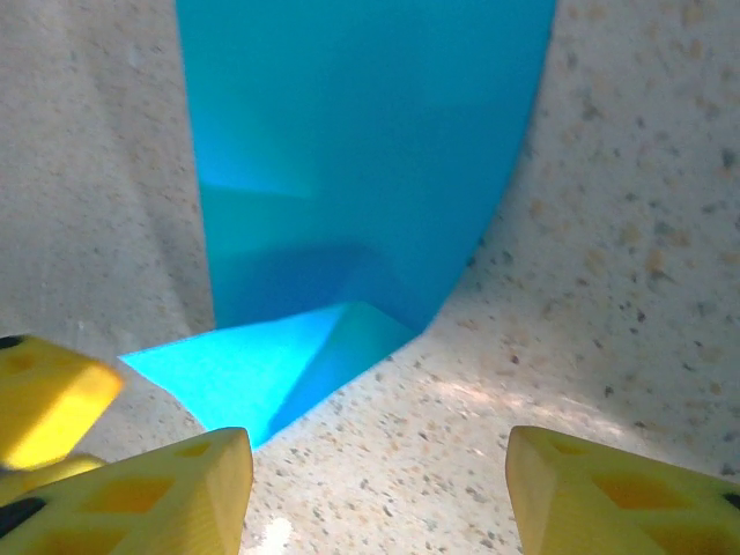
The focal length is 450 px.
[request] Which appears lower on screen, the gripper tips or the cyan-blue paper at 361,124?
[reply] the gripper tips
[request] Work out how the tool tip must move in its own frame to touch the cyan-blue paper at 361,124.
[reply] left: 0.005 m; up: 0.056 m; forward: 0.067 m
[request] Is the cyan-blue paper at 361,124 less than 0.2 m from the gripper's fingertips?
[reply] yes
